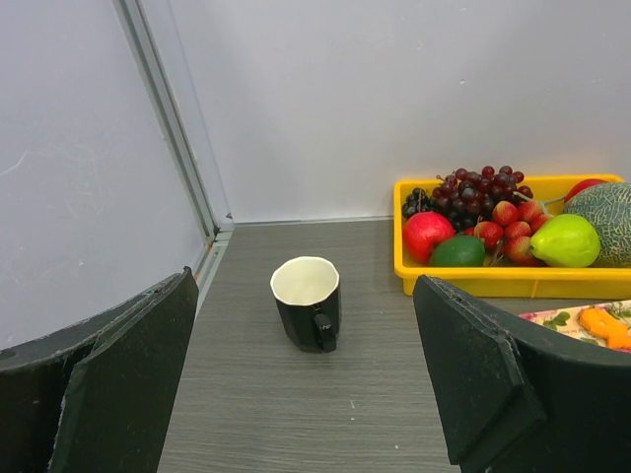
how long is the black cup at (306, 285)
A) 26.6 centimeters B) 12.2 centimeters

B) 12.2 centimeters

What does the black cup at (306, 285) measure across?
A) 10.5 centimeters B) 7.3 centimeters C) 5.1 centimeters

B) 7.3 centimeters

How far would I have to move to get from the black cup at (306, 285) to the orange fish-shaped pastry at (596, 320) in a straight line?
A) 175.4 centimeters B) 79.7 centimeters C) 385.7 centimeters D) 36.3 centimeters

D) 36.3 centimeters

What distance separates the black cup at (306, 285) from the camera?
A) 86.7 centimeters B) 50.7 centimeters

B) 50.7 centimeters

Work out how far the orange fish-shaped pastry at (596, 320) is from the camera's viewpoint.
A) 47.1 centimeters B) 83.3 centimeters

A) 47.1 centimeters

